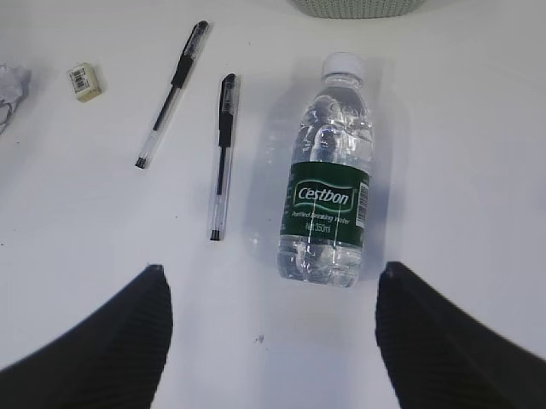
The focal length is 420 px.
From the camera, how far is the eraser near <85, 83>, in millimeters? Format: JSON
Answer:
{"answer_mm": 398}
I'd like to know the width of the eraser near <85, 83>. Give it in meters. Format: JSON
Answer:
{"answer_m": 0.024}
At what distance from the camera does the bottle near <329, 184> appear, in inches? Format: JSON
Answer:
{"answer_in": 11.2}
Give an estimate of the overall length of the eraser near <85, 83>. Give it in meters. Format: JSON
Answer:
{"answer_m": 0.035}
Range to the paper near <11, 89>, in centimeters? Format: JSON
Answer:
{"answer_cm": 42.9}
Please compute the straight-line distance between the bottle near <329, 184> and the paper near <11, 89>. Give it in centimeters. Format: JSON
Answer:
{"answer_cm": 35.1}
